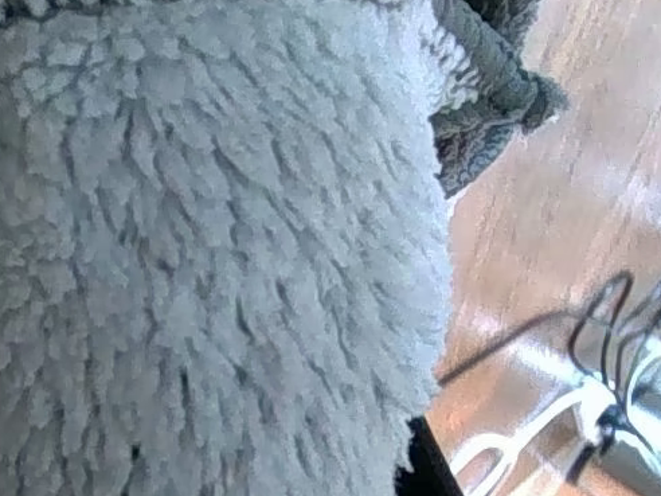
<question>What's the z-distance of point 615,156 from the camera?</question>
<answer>It's about 0.815m away.</answer>
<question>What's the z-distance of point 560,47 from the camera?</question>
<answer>It's about 0.624m away.</answer>
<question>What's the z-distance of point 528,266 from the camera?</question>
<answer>It's about 0.814m away.</answer>
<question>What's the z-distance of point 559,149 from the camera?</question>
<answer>It's about 0.716m away.</answer>
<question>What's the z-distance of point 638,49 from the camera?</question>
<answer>It's about 0.722m away.</answer>
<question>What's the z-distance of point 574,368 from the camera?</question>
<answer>It's about 1.116m away.</answer>
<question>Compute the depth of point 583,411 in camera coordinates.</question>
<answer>It's about 1.241m away.</answer>
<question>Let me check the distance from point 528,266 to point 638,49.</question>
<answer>~0.199m</answer>
